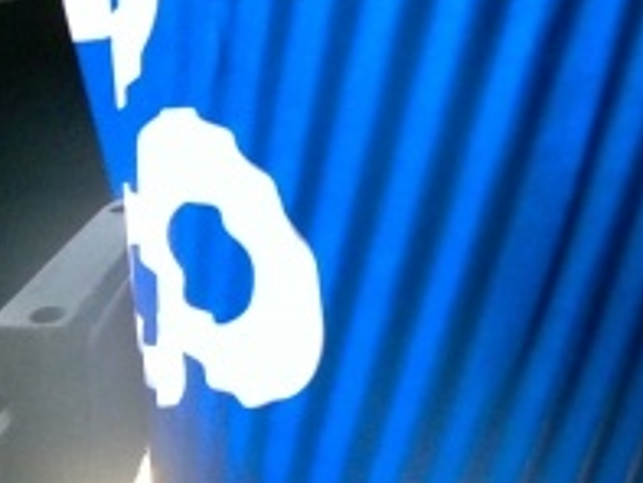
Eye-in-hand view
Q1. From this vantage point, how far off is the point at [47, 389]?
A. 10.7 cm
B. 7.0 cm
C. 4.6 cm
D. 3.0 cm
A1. B. 7.0 cm

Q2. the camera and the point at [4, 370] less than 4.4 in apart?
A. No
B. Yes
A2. B. Yes

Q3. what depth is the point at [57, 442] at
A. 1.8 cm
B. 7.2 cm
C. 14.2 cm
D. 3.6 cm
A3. B. 7.2 cm

